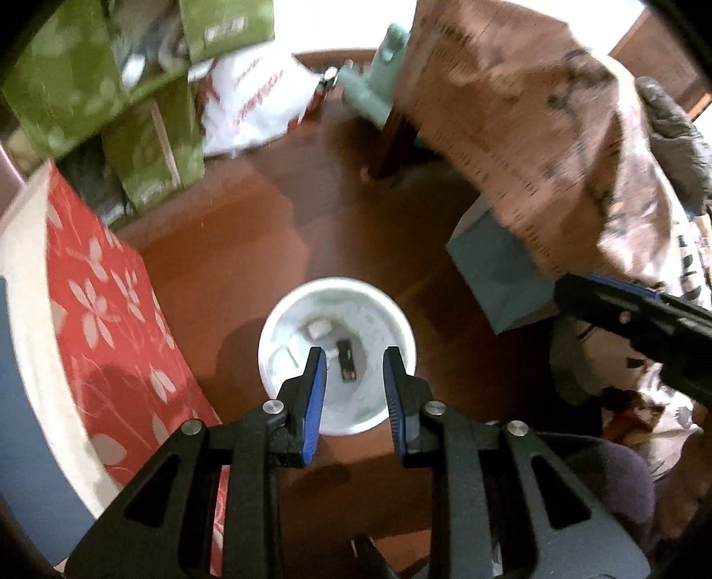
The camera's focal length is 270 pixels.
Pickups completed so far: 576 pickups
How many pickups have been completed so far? So far, 576 pickups have been completed.
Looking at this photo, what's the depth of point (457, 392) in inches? 19.6
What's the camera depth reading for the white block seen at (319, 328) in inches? 18.1
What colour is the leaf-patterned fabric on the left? Red with pale leaves
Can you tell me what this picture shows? A black gripper is held above a round white bowl with a few small items in it, on a brown wooden surface surrounded by boxes, bags and fabric.
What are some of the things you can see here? Gripper jaws, a white bowl, green boxes, bags, patterned fabric
